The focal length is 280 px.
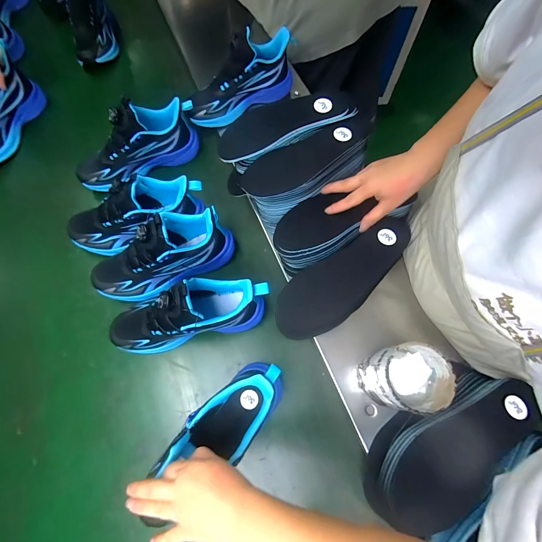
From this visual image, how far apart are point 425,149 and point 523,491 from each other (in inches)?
13.70

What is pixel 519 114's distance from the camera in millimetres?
203

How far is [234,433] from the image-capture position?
414 millimetres

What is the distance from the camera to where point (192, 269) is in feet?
1.656

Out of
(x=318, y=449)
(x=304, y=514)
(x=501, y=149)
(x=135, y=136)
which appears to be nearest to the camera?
(x=501, y=149)

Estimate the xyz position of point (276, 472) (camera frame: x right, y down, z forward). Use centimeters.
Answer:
(0.8, 31.0, 43.4)

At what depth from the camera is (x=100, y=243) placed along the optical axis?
530 mm

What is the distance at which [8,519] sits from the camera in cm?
41.2

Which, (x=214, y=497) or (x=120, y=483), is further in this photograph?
(x=120, y=483)

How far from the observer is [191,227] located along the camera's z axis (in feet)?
1.677

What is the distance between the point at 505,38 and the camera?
0.861 ft

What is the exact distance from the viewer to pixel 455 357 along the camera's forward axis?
0.456 m

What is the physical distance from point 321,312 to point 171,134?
449 mm

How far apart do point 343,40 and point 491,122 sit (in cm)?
61.4

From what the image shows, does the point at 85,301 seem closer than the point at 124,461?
No

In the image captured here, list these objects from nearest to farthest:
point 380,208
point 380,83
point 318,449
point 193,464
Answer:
point 193,464 → point 380,208 → point 318,449 → point 380,83

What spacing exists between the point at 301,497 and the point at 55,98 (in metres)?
1.068

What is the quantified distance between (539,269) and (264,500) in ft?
0.941

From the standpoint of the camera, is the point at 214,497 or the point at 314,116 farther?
the point at 314,116

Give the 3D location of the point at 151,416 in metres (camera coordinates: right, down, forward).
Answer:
(-0.196, 0.240, 0.463)

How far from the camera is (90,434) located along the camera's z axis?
1.502ft

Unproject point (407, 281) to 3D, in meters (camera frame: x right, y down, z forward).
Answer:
(0.257, 0.019, 0.531)

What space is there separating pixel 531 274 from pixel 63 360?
25.20 inches
